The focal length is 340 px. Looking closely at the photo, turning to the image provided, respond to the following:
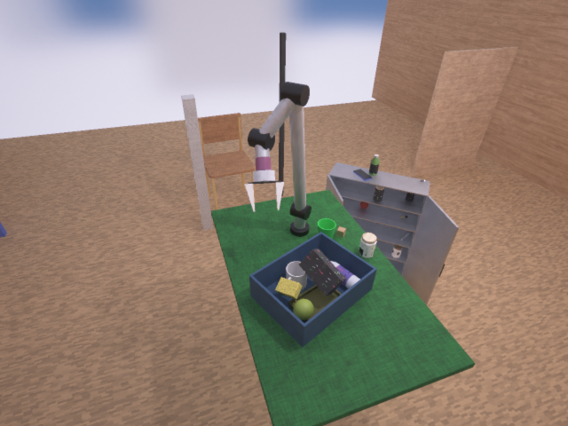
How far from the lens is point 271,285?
139.6cm

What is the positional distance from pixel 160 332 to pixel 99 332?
1.311ft

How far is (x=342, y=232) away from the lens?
1.637 meters

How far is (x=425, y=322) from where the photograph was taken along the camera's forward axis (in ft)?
4.149

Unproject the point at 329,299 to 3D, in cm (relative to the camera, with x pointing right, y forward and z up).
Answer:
(18.2, 133.8, -34.4)

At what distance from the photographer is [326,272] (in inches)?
49.93

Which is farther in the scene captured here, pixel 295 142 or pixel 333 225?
pixel 333 225

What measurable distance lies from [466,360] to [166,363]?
1691 millimetres

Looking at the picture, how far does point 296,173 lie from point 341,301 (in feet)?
1.806

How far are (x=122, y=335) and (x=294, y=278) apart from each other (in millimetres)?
1530

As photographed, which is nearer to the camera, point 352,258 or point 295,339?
point 295,339

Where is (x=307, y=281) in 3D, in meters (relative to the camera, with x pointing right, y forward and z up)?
(0.099, 1.415, -0.290)

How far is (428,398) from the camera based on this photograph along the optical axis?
1.928 metres

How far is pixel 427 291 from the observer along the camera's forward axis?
2.325 metres

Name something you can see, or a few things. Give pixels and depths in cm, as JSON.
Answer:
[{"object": "jar", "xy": [367, 245], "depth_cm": 148.9}, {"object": "box", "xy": [322, 272], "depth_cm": 127.5}, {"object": "sponge", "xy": [288, 288], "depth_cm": 125.4}]

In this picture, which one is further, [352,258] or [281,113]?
[352,258]

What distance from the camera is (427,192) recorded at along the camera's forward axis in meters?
2.256

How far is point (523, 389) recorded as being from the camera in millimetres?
1981
